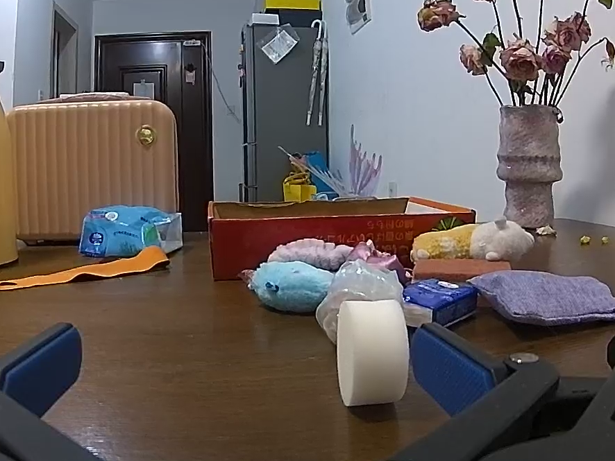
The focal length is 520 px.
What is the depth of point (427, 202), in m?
0.754
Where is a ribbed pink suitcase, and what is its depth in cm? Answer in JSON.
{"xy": [82, 155], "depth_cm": 81.1}
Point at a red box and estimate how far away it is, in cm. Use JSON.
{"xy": [244, 233], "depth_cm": 58.6}
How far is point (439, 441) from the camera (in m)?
0.067
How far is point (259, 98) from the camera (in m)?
3.395
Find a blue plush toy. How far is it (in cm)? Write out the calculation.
Position in the image: (291, 287)
Opposite edges: (280, 311), (298, 261)
Span in the image = sqrt((298 - 280)^2 + (311 - 261)^2) = 53 px
Actual span ≈ 5.0 cm
Distance from the camera = focal length * actual span / span in the image = 520 * 5.0 / 53 = 49.1 cm
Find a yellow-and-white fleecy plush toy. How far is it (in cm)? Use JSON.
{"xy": [499, 240], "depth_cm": 49.0}
